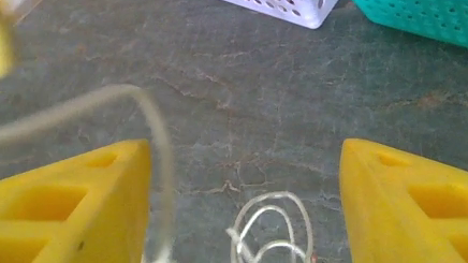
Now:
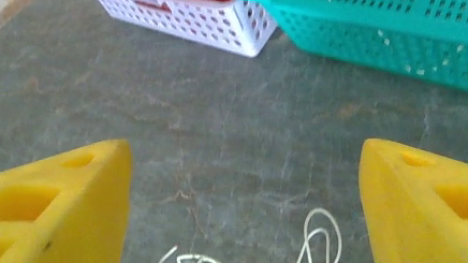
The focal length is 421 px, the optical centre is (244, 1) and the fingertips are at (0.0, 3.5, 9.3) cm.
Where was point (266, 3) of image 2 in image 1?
out of view
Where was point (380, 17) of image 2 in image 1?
out of view
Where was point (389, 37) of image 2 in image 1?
out of view
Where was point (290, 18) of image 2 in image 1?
out of view
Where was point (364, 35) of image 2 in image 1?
[453, 8]
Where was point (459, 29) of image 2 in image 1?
out of view
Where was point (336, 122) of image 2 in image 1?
[416, 114]
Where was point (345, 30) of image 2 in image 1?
[426, 1]
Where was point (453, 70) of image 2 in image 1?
out of view
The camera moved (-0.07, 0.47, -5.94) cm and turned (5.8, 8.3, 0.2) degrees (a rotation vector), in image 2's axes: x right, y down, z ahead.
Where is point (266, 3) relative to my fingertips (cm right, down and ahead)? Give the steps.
Match in image 1: out of view, so can't triangulate
Depth by eye ≈ 32.1 cm
Right of the camera = (x - centre x) · depth / focal length = (266 - 244) · 32.1 / 421 = 1.7 cm
Down from the camera = (y - centre y) · depth / focal length = (3 - 1) · 32.1 / 421 = 0.2 cm
Offset = (right, down, depth) - fingertips = (1.7, 0.2, 32.1) - (0.0, 3.5, 9.3) = (1.7, -3.3, 22.8) cm
Between the fingers? no
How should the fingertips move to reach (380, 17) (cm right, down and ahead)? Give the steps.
Match in image 1: out of view, so can't triangulate
Depth by eye ≈ 27.0 cm
Right of the camera = (x - centre x) · depth / focal length = (380 - 244) · 27.0 / 421 = 8.7 cm
Down from the camera = (y - centre y) · depth / focal length = (17 - 1) · 27.0 / 421 = 1.0 cm
Offset = (right, down, depth) - fingertips = (8.7, 1.0, 27.0) - (0.0, 3.5, 9.3) = (8.7, -2.5, 17.7) cm
Between the fingers? no
